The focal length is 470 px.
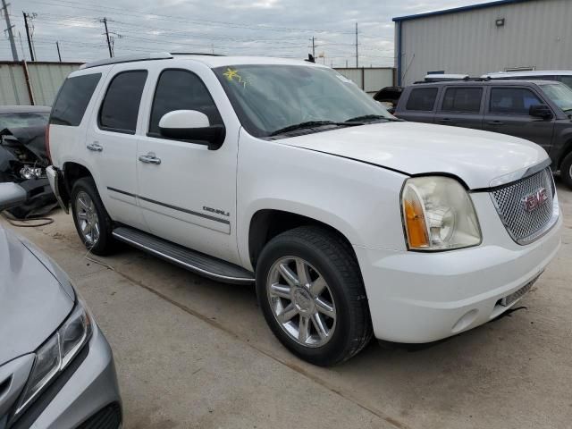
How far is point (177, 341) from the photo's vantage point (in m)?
3.18

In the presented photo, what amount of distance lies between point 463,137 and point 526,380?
58.1 inches

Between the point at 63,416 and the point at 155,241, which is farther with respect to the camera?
the point at 155,241

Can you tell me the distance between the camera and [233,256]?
10.6 ft

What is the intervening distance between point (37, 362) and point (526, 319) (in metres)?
3.04

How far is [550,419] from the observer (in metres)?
2.32

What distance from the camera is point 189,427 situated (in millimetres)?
2387

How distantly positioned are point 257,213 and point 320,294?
65cm

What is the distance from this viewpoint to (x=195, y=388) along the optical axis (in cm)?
269

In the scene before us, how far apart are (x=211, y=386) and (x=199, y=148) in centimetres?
154

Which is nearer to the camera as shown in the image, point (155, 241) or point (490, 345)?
point (490, 345)

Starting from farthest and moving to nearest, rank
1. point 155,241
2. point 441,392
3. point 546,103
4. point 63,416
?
1. point 546,103
2. point 155,241
3. point 441,392
4. point 63,416

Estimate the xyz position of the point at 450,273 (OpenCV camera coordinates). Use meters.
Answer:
(0.75, 0.27, 2.13)

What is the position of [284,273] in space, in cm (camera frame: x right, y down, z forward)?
(-1, 35, 279)

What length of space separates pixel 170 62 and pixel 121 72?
80 cm

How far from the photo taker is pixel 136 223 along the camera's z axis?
13.7ft

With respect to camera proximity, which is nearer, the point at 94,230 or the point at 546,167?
the point at 546,167

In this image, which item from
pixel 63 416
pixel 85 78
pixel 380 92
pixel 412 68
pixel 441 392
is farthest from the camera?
pixel 412 68

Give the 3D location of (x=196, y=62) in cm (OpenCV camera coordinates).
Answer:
(-66, -112, 343)

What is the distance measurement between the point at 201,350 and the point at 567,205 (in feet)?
18.8

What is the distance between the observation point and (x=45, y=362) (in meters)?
1.62

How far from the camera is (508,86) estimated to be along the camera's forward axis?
25.8ft

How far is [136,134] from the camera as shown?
3830 millimetres
